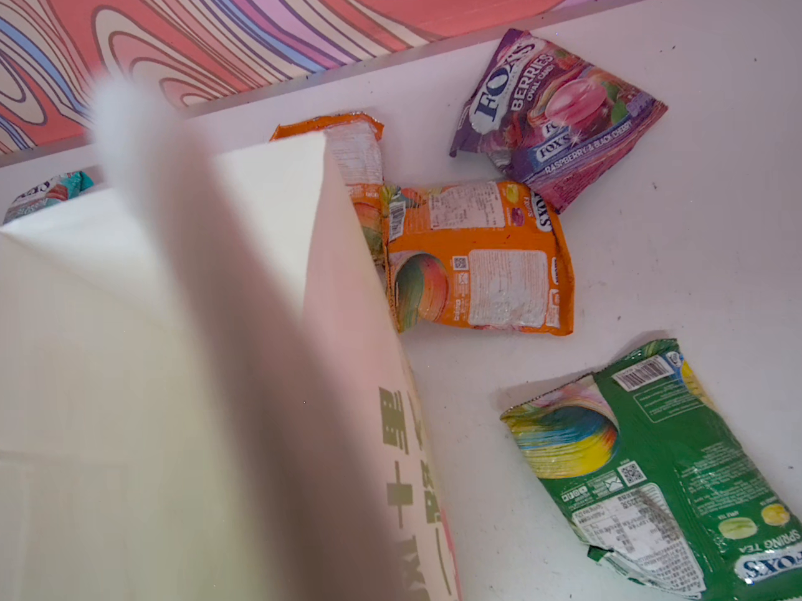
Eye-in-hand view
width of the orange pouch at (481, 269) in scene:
15 cm
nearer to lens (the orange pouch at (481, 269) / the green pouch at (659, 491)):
the green pouch
